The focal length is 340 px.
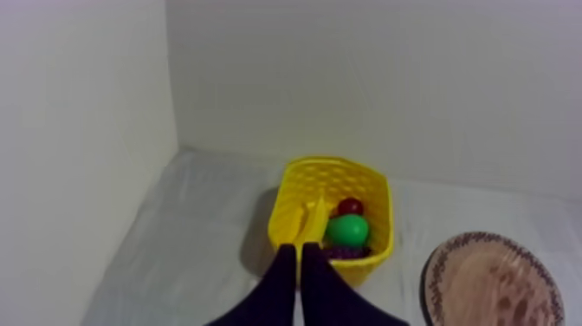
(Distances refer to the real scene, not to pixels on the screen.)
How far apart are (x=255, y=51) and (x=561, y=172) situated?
2.769ft

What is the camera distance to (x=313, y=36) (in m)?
0.619

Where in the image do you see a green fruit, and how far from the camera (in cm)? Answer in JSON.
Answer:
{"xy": [346, 231], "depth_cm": 57.3}

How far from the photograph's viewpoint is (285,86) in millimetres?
688

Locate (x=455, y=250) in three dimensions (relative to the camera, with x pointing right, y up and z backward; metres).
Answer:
(0.326, -0.166, -0.593)

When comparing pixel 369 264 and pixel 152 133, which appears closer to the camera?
pixel 369 264

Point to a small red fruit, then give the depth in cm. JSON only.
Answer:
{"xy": [350, 207], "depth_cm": 63.2}

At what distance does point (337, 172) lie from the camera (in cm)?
64.1

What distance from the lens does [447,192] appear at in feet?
2.431

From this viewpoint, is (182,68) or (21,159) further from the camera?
(182,68)

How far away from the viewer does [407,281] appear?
1.815ft

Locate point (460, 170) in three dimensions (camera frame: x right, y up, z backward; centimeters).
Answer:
(41.1, -0.9, -74.0)

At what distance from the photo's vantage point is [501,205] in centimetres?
71.6

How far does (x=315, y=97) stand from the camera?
695mm

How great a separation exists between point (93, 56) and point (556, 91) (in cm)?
92.5

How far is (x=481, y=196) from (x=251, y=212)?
56.1cm

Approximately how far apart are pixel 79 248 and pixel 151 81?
1.160ft

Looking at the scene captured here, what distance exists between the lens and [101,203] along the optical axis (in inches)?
19.83
